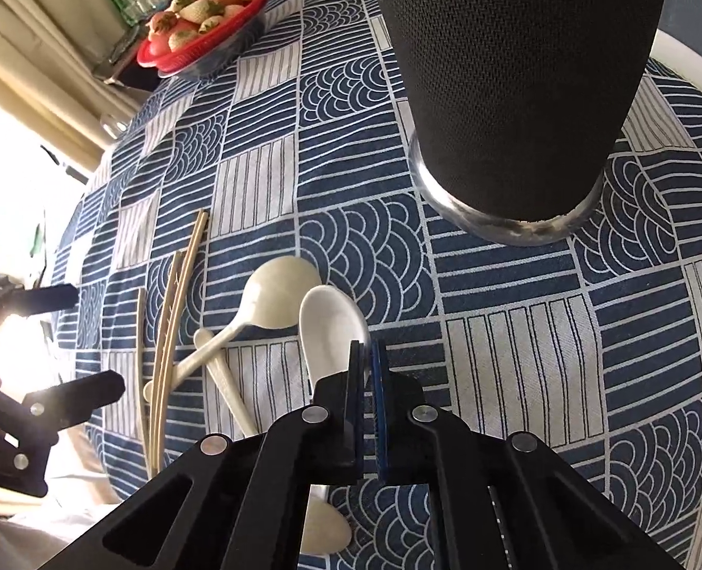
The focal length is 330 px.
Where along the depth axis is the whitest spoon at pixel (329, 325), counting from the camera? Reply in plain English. The z-distance from the camera to the whitest spoon at pixel (329, 325) is 5.6 inches.
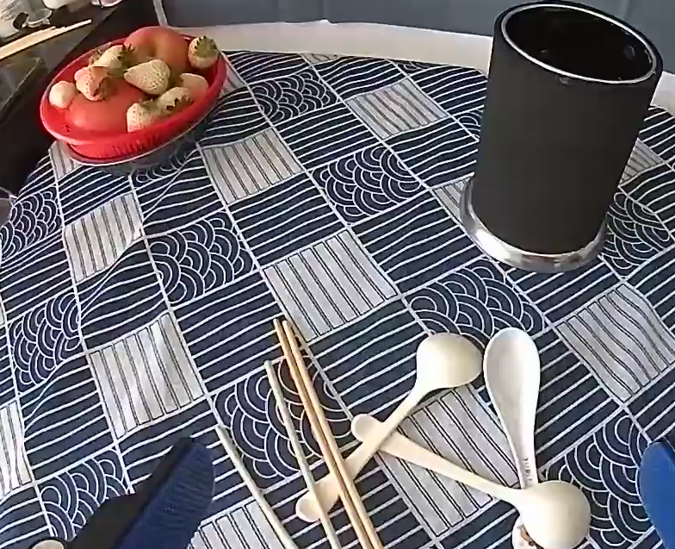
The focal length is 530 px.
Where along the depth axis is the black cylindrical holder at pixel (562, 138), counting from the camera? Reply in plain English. The z-distance from the camera to the black cylindrical holder at pixel (562, 138) is 11.0 inches.
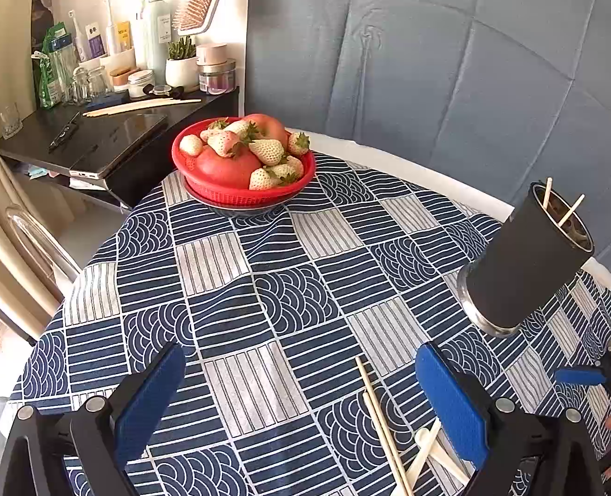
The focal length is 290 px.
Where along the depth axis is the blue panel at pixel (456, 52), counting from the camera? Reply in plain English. The z-distance from the camera to the blue panel at pixel (456, 52) is 13.1 inches.
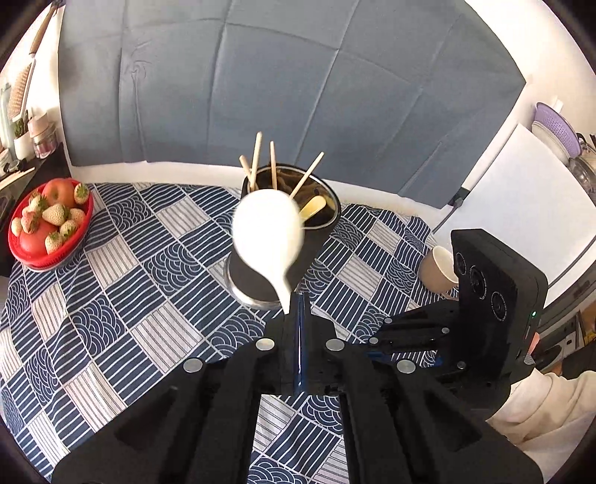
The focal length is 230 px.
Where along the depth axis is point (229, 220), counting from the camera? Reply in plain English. The z-distance from the camera to point (229, 220) is 15.4 inches.
